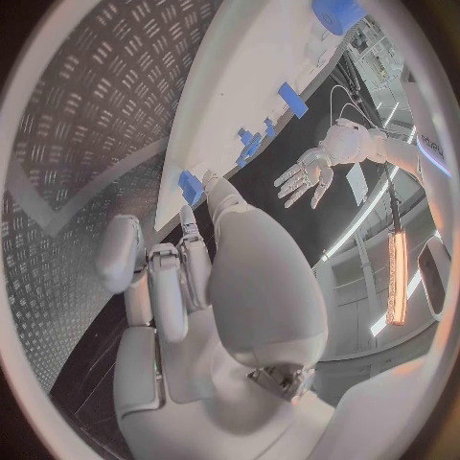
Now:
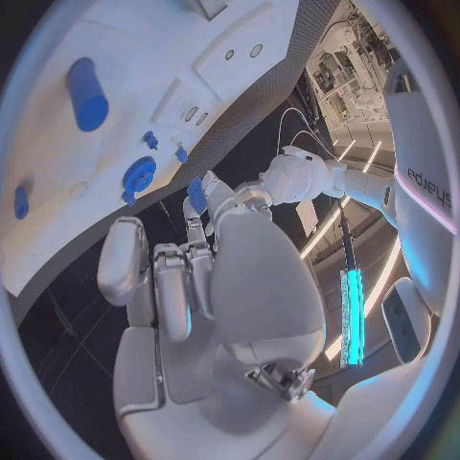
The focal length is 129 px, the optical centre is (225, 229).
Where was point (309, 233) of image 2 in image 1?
[359, 202]
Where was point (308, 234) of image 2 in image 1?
[358, 203]
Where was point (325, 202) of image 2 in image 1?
[374, 172]
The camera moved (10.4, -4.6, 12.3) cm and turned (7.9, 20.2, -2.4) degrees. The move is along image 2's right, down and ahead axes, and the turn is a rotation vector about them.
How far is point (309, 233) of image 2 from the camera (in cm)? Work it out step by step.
Match in image 1: (359, 202)
Lens distortion: too large to triangulate
Estimated depth ≈ 113.1 cm
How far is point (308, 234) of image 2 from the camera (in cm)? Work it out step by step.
Match in image 1: (358, 203)
Lens distortion: too large to triangulate
Estimated depth ≈ 113.0 cm
